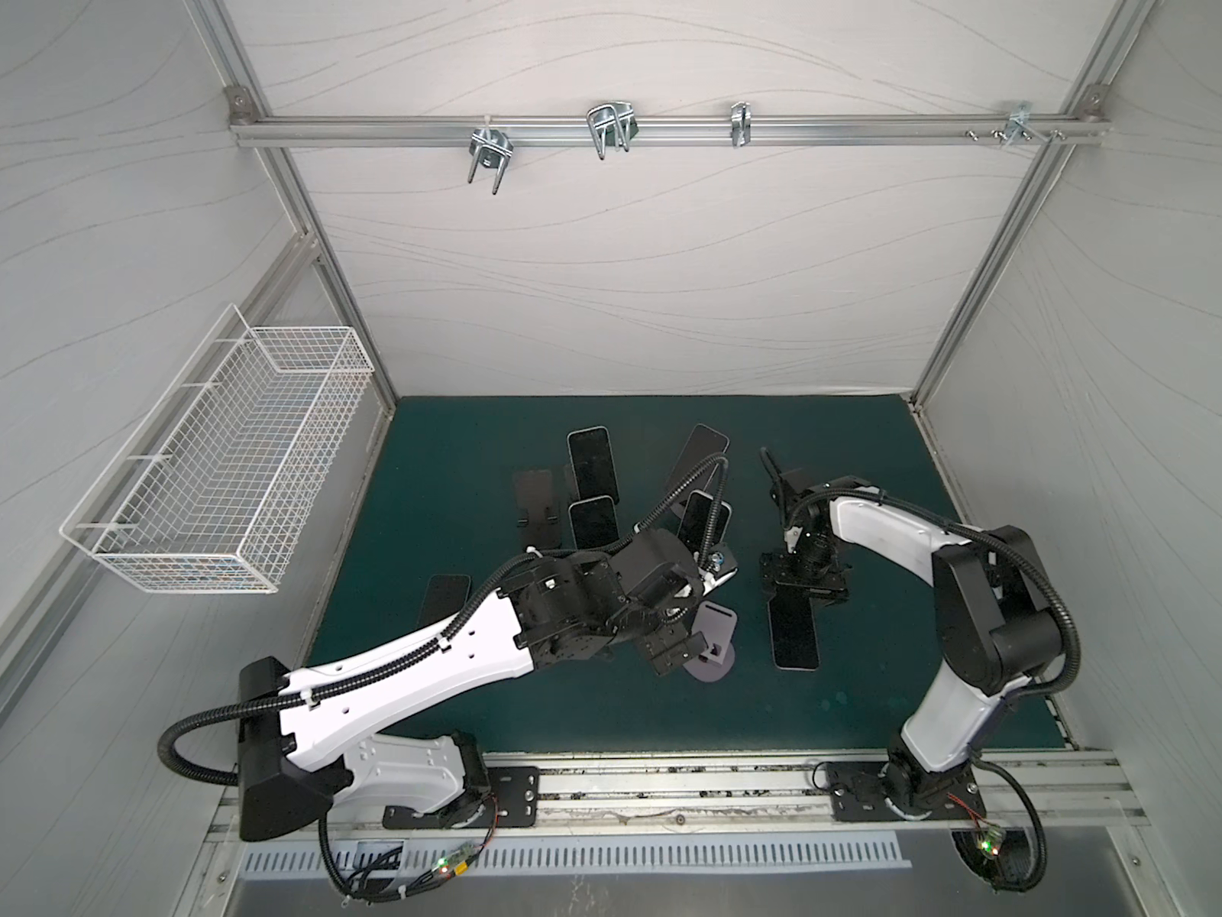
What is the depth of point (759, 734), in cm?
80.8
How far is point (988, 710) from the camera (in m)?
0.553
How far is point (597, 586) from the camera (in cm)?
51.6
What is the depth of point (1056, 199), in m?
0.899
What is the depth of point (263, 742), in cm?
44.2
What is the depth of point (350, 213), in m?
0.936
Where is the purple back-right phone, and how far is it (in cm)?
(706, 448), 100.3 cm
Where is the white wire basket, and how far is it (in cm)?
(218, 490), 69.4 cm
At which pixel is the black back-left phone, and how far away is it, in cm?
(590, 449), 95.9 cm
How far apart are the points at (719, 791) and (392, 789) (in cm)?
44.1
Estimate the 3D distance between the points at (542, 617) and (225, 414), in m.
0.560
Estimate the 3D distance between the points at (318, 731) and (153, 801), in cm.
46.3
